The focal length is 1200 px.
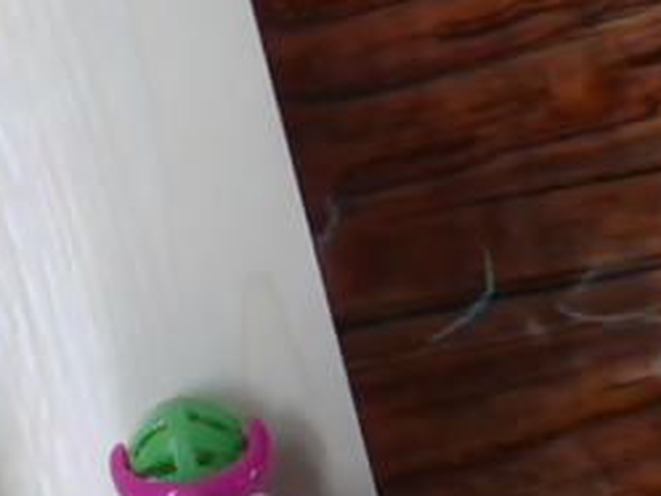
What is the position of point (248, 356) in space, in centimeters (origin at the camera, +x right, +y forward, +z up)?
(-2.0, 28.4, -2.6)

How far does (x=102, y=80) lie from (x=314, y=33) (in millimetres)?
274

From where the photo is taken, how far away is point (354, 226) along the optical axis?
55.1cm

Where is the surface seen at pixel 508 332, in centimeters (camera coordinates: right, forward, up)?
(8.2, 56.5, -3.9)

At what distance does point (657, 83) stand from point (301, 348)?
324 millimetres

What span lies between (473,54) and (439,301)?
11.3 centimetres

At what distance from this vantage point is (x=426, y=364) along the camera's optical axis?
563mm

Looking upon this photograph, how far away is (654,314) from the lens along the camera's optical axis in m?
0.57

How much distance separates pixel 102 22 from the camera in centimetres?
27.0

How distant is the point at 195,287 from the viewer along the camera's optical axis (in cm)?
28.1

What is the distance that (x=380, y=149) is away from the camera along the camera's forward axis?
547 mm

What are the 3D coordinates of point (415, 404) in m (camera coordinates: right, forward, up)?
(0.039, 0.566, -0.073)

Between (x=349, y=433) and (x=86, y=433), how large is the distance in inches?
2.48

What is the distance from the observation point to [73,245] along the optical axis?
27.7cm

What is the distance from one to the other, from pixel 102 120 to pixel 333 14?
27.7cm

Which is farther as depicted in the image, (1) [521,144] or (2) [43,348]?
(1) [521,144]

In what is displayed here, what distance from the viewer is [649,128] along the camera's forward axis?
1.824 ft

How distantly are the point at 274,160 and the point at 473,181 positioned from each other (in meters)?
0.28

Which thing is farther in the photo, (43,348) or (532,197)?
(532,197)

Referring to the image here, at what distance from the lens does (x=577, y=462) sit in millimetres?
578

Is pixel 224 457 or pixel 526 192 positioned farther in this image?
pixel 526 192
